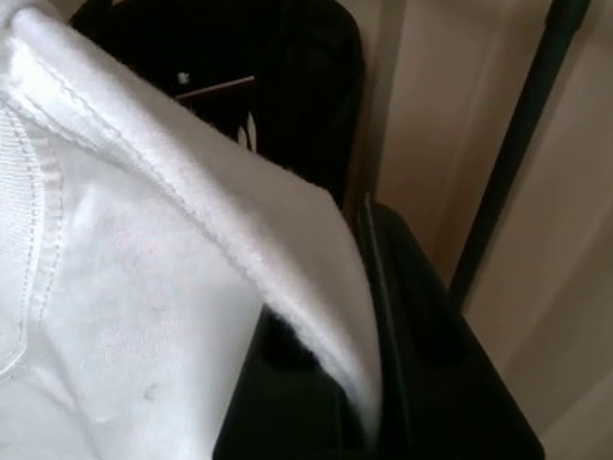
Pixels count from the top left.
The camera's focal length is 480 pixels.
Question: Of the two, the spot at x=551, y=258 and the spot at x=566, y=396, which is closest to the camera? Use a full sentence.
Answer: Between the spot at x=551, y=258 and the spot at x=566, y=396, the lens is nearest to the spot at x=551, y=258.

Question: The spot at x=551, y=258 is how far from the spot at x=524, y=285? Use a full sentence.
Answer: Going straight from the spot at x=524, y=285 to the spot at x=551, y=258 covers 7.7 cm.

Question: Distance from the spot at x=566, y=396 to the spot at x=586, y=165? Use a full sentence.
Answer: The distance separating the spot at x=586, y=165 and the spot at x=566, y=396 is roughly 47.1 cm.

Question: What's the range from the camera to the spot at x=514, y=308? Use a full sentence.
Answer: Along the camera's viewing axis, the spot at x=514, y=308 is 81.0 cm out.

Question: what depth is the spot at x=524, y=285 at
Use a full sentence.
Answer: In this image, the depth of the spot at x=524, y=285 is roughly 77.1 cm.

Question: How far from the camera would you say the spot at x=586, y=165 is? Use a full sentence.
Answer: The spot at x=586, y=165 sits 60.5 cm from the camera.

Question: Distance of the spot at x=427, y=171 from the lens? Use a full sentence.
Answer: In camera coordinates, the spot at x=427, y=171 has a depth of 74.0 cm.

